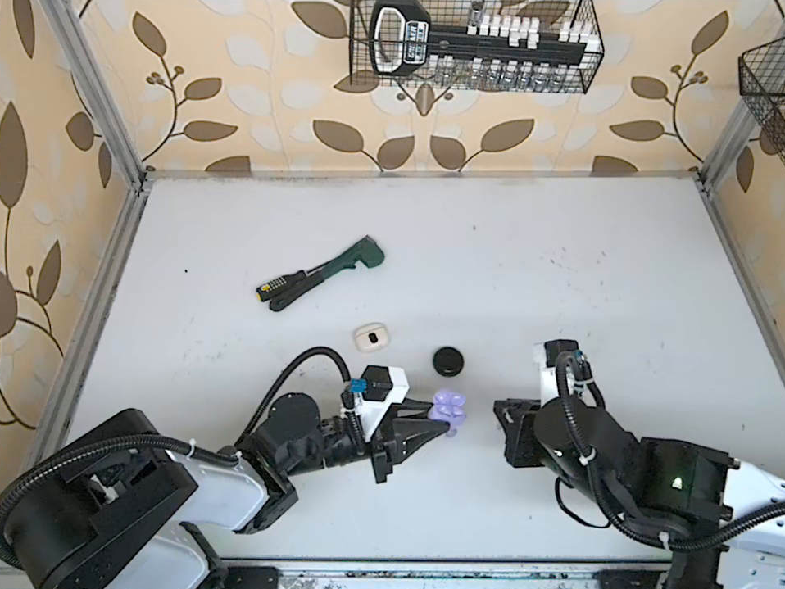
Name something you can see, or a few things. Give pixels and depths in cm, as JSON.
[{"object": "black round charging case", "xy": [446, 362], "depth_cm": 95.0}, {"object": "cream earbud charging case", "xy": [373, 336], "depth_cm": 96.5}, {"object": "green black rivet tool", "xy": [366, 251], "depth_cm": 109.0}, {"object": "black wire basket with tools", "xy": [478, 20], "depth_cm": 82.3}, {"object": "black socket set holder", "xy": [404, 42], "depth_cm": 85.6}]
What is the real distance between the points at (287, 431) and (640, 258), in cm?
74.7
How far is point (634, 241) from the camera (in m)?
1.124
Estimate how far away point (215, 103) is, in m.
1.132
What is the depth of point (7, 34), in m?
0.889
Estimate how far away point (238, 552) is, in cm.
79.4
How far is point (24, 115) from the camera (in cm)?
90.6
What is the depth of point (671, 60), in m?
1.049
